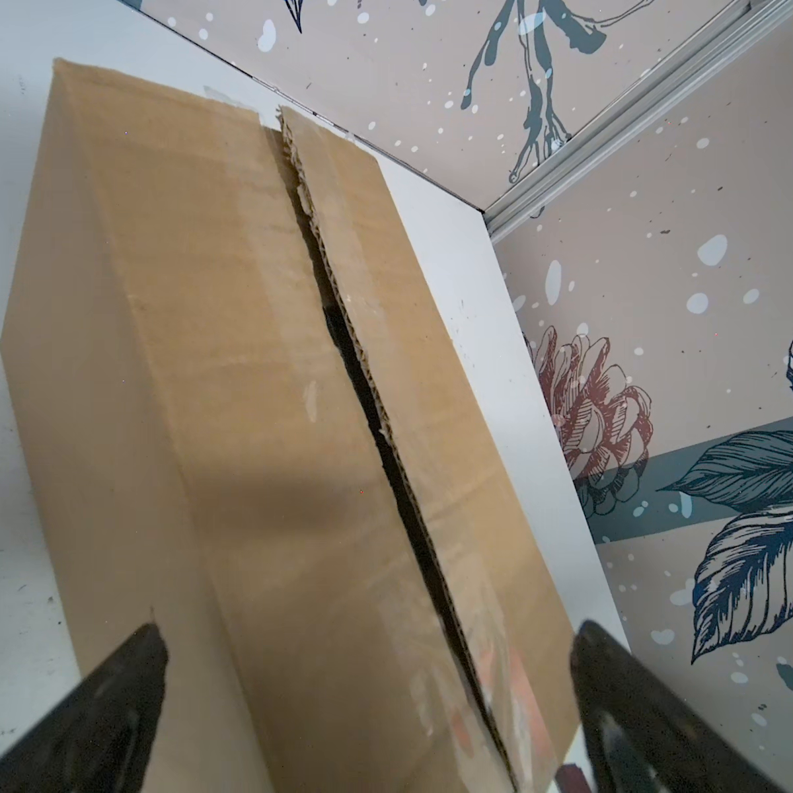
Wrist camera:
Query: L/R offset to the box @ (248, 412) from the tips?
Result: 3.0 cm to the left.
Query: Teleop check — nudging the hand 10 cm forward, would it still be short of the box @ (248, 412)?
Result: No.
